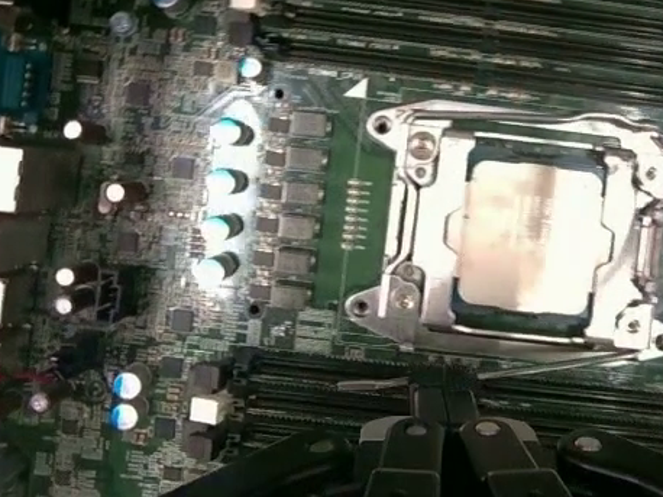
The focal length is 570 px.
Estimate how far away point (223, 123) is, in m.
0.167
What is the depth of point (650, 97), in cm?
17.8
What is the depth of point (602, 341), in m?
0.173
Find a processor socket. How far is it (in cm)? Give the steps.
Position in the image: (527, 215)
Endpoints: (389, 220), (658, 246)
Size in pixels = √((658 − 389)² + (246 − 220)²) = 270 px
Actual size ≈ 8.2 cm
Distance = focal length × actual size ÷ size in pixels = 570 × 8.2 ÷ 270 = 17.3 cm
